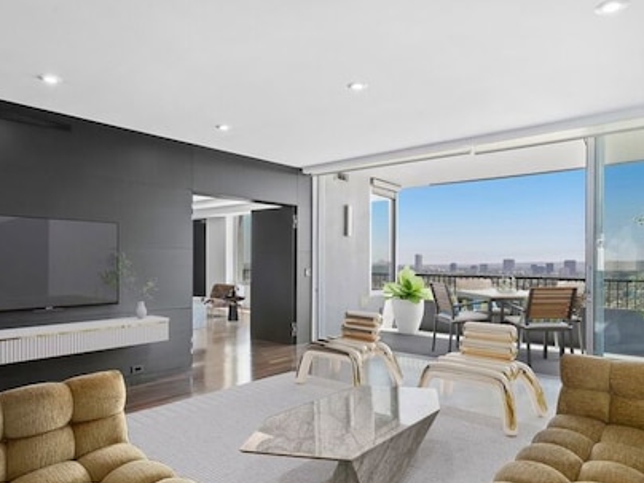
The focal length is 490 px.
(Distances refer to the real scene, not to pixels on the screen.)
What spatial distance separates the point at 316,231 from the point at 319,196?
0.52 meters

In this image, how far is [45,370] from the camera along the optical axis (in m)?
4.21

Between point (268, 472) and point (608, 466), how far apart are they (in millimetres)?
1724

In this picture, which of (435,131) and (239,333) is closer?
(435,131)

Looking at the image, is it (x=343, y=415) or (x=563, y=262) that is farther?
(x=563, y=262)

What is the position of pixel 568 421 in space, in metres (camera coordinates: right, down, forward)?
(1.20, 0.88, 2.38)

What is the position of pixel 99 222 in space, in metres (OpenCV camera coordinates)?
(-2.14, -0.18, 4.69)

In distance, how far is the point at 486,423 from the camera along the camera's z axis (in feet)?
12.0

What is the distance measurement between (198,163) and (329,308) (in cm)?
293

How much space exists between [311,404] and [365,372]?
2.42 m

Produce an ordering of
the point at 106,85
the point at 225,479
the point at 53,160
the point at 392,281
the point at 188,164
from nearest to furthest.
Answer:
1. the point at 225,479
2. the point at 106,85
3. the point at 53,160
4. the point at 188,164
5. the point at 392,281

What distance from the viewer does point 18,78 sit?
3.52 meters

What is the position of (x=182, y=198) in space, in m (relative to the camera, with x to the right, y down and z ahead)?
(-1.55, -0.47, 5.45)

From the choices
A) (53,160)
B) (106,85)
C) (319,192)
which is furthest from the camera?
(319,192)

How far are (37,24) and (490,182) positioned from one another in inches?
337

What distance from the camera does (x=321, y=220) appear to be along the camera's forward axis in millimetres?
7261

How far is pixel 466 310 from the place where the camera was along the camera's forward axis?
706cm

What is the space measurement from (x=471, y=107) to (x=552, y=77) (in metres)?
0.78

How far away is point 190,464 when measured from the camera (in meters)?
2.85

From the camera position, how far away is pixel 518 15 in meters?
2.66

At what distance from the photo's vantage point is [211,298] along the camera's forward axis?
10.2m

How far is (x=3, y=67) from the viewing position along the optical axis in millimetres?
3313

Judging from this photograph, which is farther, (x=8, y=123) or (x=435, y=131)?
(x=435, y=131)
